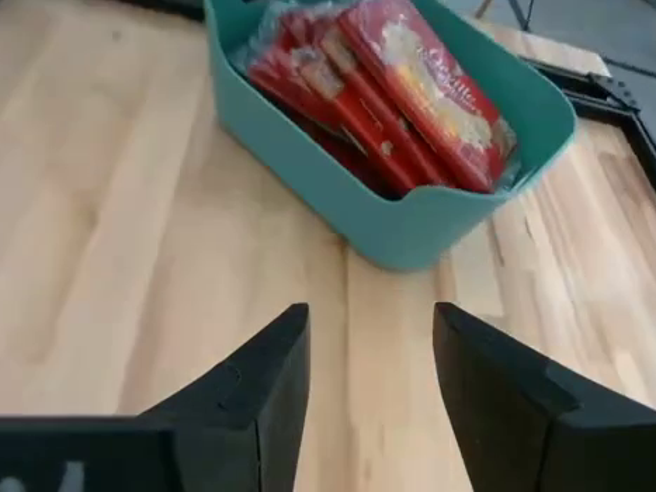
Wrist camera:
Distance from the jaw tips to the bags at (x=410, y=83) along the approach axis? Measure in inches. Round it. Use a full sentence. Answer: Projected onto the approach axis, the distance from the fingertips to the bags at (x=410, y=83) comes to 9 inches.
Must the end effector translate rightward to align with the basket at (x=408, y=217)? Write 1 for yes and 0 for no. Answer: 1
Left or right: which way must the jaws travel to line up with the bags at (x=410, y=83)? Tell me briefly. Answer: The bags at (x=410, y=83) is positioned to the gripper's right.
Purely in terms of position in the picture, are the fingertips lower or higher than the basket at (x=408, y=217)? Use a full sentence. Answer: The fingertips are lower in the picture.
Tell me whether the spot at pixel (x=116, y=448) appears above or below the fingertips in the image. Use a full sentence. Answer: In the image, the spot at pixel (x=116, y=448) is below the fingertips.
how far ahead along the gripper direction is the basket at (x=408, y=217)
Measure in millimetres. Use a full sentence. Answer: Moving straight along its axis, the tool tip reaches the level of the basket at (x=408, y=217) after 186 millimetres.
